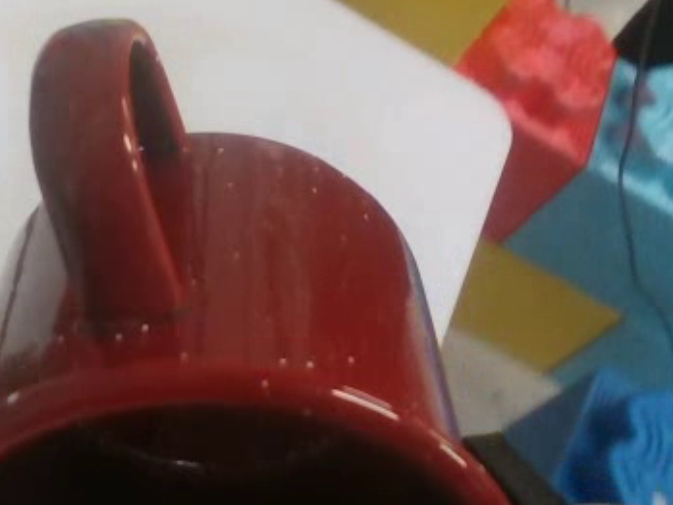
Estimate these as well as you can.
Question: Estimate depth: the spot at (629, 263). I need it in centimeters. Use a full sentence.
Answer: Relative to the camera, the spot at (629, 263) sits at a depth of 114.9 centimeters.

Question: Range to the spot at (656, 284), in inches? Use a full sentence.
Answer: The camera sees the spot at (656, 284) at a depth of 45.6 inches.

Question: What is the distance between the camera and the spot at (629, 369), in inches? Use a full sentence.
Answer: The spot at (629, 369) has a depth from the camera of 50.4 inches.

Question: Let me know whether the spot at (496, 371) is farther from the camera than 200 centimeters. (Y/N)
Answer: N

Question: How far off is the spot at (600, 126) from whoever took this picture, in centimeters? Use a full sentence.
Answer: In this image, the depth of the spot at (600, 126) is roughly 110.6 centimeters.

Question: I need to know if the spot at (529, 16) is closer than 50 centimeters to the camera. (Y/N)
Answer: N

